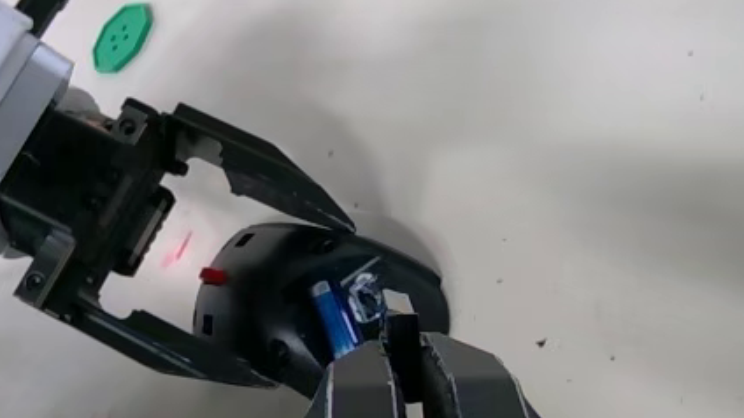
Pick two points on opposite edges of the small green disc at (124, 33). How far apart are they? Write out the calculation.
True size ≈ 5.0 cm
Edges: (104, 75), (140, 3)
Size in the image = sqrt((140 - 104)^2 + (75 - 3)^2) = 80 px
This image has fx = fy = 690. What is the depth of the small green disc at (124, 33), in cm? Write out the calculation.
Distance from the camera = focal length * true size / size in the image = 690 * 5.0 / 80 = 43.1 cm
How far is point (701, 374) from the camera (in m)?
0.178
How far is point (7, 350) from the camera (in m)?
0.370
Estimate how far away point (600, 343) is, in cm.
19.5
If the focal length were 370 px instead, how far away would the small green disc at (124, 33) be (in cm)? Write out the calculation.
Distance from the camera = focal length * true size / size in the image = 370 * 5.0 / 80 = 23.1 cm
